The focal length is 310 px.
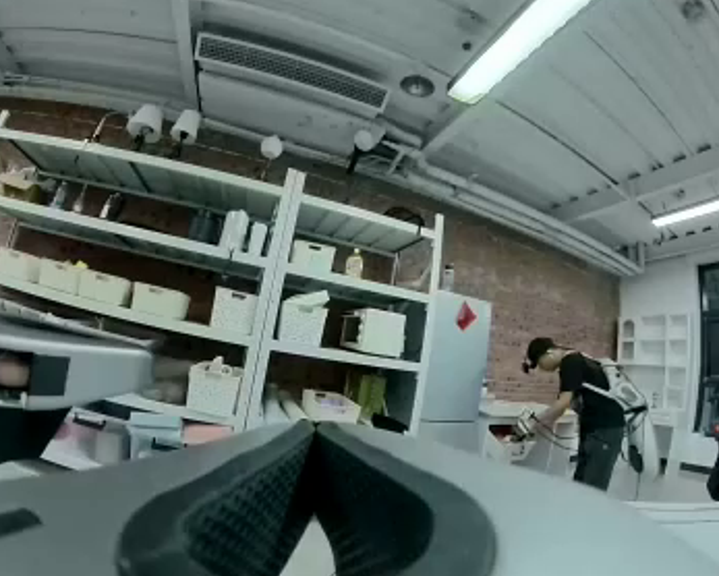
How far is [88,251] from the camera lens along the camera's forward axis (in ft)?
5.74

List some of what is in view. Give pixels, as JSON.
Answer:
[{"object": "person", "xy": [581, 378]}]

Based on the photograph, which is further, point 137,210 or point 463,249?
point 463,249

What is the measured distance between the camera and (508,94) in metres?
1.90

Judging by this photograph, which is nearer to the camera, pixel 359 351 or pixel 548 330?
pixel 359 351

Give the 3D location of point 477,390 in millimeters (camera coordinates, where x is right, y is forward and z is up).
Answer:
(810, 2058, -697)

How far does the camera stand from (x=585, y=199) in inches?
115.24

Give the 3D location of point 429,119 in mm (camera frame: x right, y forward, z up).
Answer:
(587, 2296, 1335)

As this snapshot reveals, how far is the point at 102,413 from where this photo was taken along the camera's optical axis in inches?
48.24

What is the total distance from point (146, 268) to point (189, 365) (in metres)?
0.95

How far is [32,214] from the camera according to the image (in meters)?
1.20

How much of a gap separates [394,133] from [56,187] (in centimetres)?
242.4

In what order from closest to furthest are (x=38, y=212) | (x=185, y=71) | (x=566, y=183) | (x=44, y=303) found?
(x=38, y=212)
(x=44, y=303)
(x=185, y=71)
(x=566, y=183)

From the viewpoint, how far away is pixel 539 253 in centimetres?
333.3

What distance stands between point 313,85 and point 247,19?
2.068 feet

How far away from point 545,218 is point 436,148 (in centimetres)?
139.6

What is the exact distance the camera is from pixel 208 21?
4.914ft

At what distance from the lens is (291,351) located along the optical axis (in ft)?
5.21
